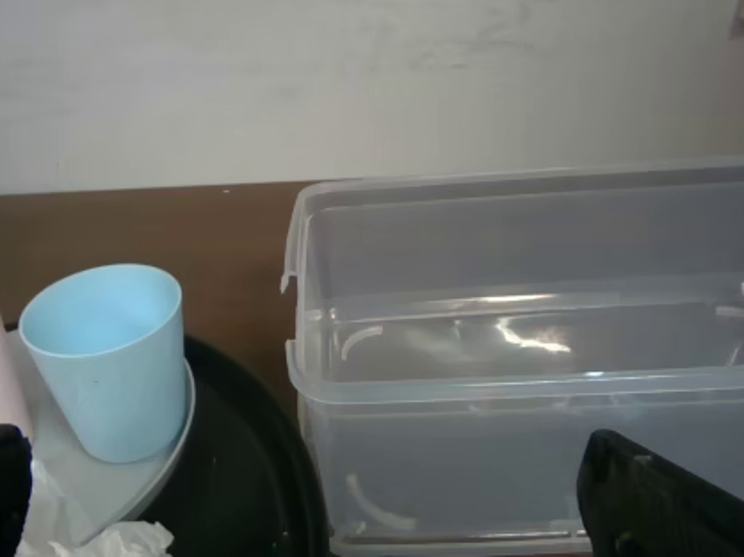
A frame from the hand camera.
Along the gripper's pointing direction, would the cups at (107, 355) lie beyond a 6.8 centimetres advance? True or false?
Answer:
true
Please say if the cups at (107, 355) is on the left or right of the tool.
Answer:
Left, I think.
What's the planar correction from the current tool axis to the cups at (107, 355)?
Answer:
You'd move 8.5 centimetres to the left and 7.6 centimetres down.
